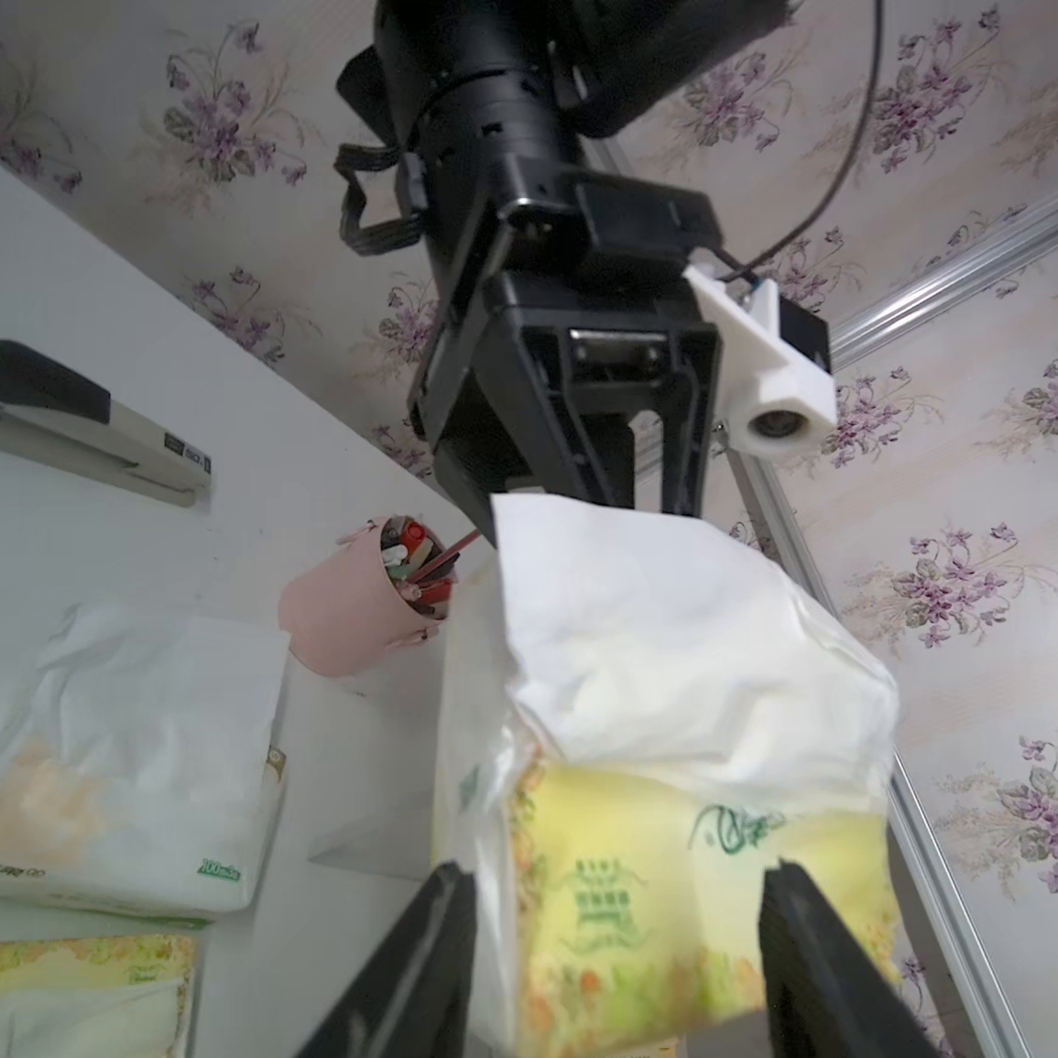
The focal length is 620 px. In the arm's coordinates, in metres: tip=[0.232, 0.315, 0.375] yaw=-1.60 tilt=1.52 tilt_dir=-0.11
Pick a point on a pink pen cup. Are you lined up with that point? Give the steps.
Pink pen cup: at (354, 601)
Going straight down, the gripper lands at: (573, 913)
Offset right in the image: about 0.062 m, after correcting for the viewing angle (in raw pixels, the point is left of the landing spot)
Offset up in the image: about 0.338 m
Image right, in the arm's axes = (cos(yaw), sin(yaw)) = (cos(-1.60), sin(-1.60)) = (-0.029, -1.000)
Image up, in the arm's axes = (-sin(yaw), cos(yaw)) = (1.000, -0.029)
Move = offset right * image right + offset up * image up = 0.062 * (-0.029, -1.000) + 0.338 * (1.000, -0.029) = (0.336, -0.072) m
New position = tip + move = (0.232, 0.315) + (0.336, -0.072) = (0.568, 0.243) m
Length of the move = sqrt(0.336^2 + (-0.072)^2) = 0.344 m
Lined up (within 0.02 m)? 0.344 >= 0.02, so no
